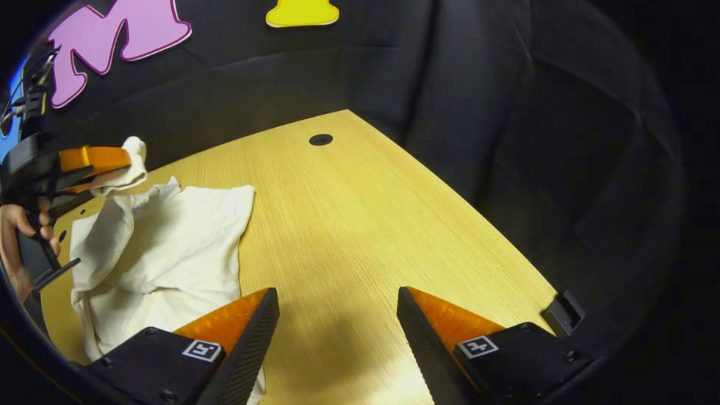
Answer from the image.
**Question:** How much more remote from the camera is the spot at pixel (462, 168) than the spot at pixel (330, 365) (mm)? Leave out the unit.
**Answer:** 412

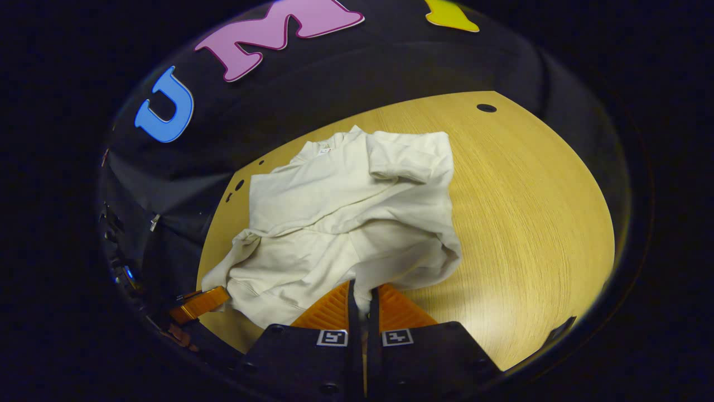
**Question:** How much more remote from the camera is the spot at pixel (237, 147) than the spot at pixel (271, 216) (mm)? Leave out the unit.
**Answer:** 201

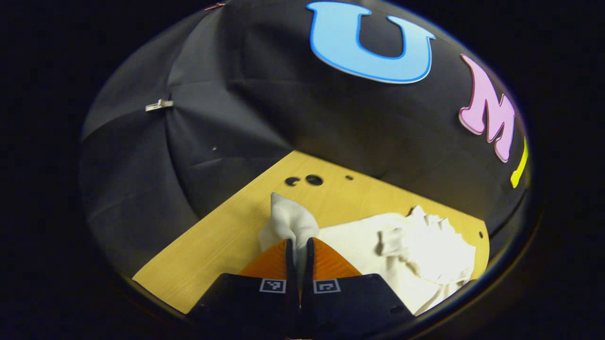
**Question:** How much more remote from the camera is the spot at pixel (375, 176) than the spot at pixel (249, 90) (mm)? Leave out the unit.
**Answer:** 90

